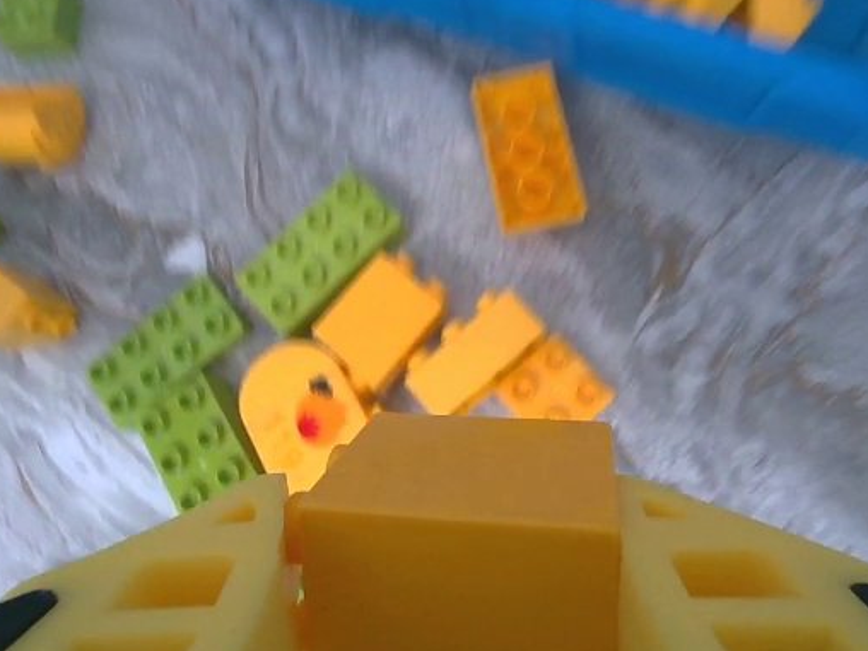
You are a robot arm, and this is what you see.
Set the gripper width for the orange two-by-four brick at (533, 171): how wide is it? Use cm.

3.2 centimetres

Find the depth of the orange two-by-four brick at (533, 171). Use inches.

9.9 inches

